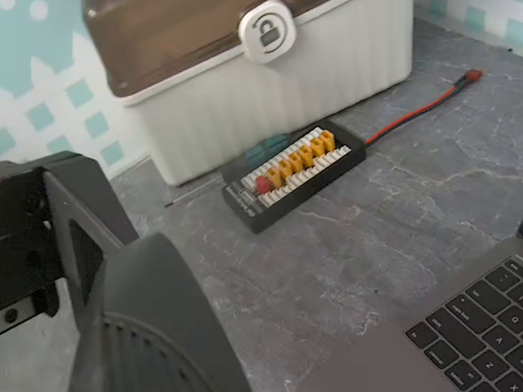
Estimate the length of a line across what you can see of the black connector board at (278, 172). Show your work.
Real span ~ 14.9 cm
Opposite edges: (230, 207), (343, 128)
Span in the image = sqrt((343 - 230)**2 + (207 - 128)**2) = 138 px
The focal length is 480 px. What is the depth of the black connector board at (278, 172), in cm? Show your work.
Depth = focal length * real span / span in the image = 480 * 14.9 / 138 = 51.8 cm
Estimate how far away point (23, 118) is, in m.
0.64
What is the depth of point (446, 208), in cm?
43.6
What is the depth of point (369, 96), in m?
0.56
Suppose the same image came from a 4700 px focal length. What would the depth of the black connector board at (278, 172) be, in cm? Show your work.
Depth = focal length * real span / span in the image = 4700 * 14.9 / 138 = 507.5 cm
